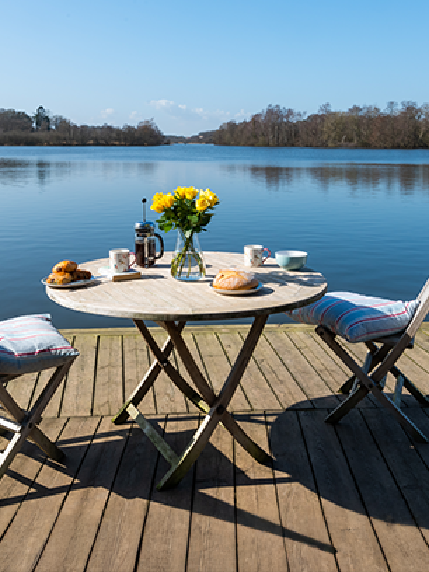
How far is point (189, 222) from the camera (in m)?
2.498
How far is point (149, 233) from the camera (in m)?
2.857
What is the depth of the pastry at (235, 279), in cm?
233.4
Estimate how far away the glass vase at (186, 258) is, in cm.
264.3
